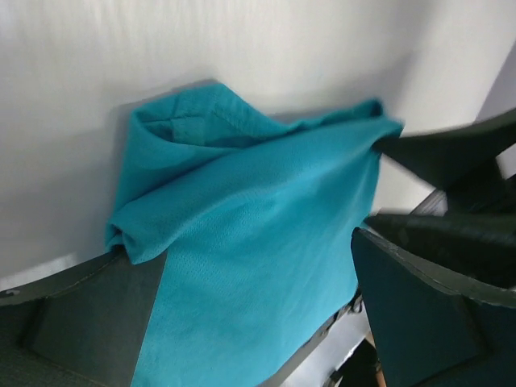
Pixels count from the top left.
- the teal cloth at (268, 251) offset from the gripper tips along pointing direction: 0.6 inches
